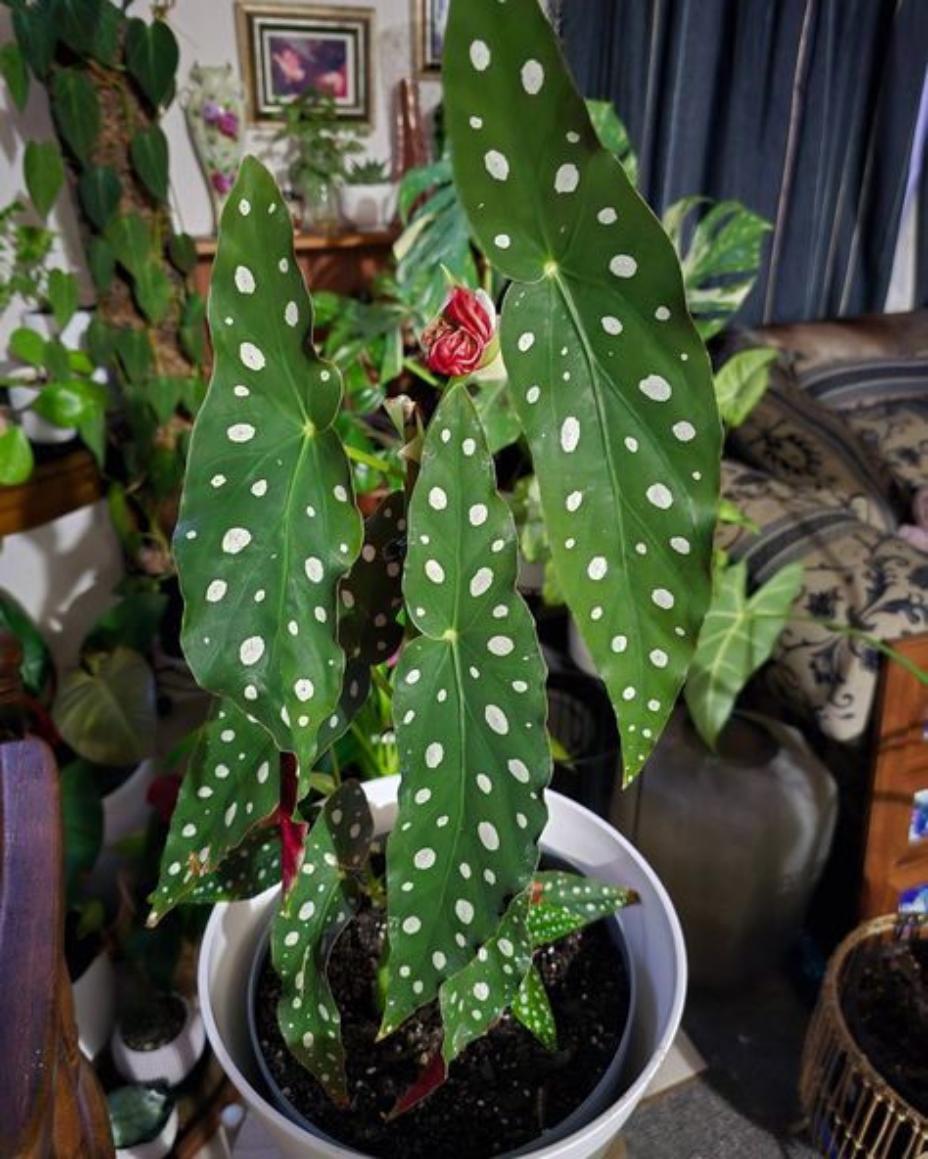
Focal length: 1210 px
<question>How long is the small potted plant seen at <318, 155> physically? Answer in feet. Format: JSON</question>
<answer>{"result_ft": 0.8}</answer>
